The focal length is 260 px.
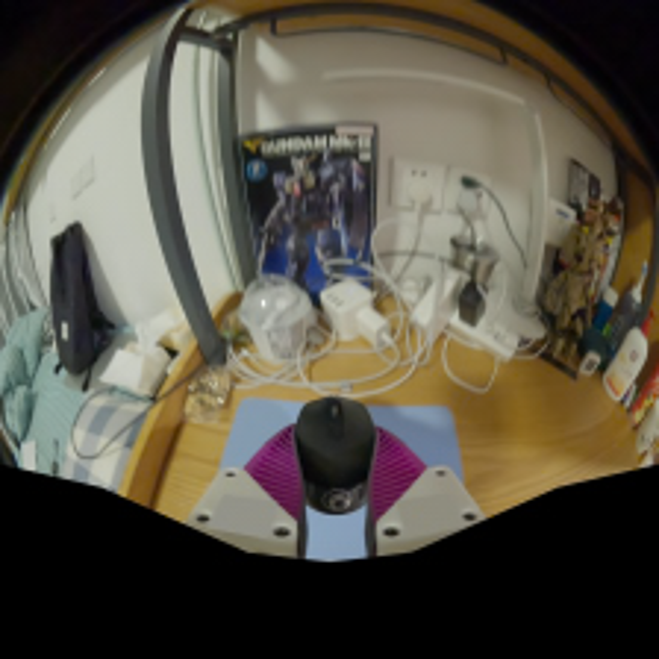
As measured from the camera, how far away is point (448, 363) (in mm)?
344

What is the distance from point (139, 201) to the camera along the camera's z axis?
16.04 inches

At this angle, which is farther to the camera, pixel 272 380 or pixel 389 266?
pixel 389 266

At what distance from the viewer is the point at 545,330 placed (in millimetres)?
353

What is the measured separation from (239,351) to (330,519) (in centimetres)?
27.5

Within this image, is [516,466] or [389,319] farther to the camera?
[389,319]

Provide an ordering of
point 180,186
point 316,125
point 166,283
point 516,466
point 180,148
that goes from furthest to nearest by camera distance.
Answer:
point 166,283, point 180,186, point 180,148, point 316,125, point 516,466

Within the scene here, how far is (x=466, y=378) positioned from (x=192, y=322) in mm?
379

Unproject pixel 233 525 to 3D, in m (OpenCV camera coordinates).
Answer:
(-0.033, 0.067, 0.063)

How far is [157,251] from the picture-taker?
0.498m

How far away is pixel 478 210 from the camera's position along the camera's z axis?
362mm

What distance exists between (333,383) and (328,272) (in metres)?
0.176

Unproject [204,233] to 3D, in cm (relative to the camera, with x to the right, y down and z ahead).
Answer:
(-25.5, -19.2, 45.3)

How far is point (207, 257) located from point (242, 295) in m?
0.129

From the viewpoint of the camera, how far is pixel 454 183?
341mm

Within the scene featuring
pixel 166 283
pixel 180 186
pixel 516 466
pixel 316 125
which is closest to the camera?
pixel 516 466

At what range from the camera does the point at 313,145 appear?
0.276 meters

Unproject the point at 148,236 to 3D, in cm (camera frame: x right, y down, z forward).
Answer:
(-43.5, -22.0, 47.2)

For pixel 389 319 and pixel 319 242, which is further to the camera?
pixel 389 319

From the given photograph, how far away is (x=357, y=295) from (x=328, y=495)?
0.959 ft

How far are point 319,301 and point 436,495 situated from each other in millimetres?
376

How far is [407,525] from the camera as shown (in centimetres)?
6.5

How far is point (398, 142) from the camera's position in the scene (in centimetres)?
31.7
